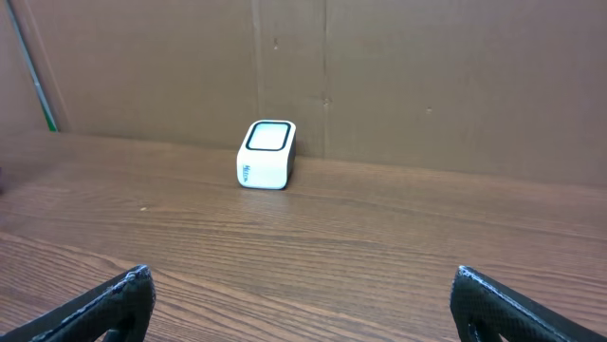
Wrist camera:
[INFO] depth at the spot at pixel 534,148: 521 millimetres
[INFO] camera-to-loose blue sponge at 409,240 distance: not in the image
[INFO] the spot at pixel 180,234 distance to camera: 428 millimetres
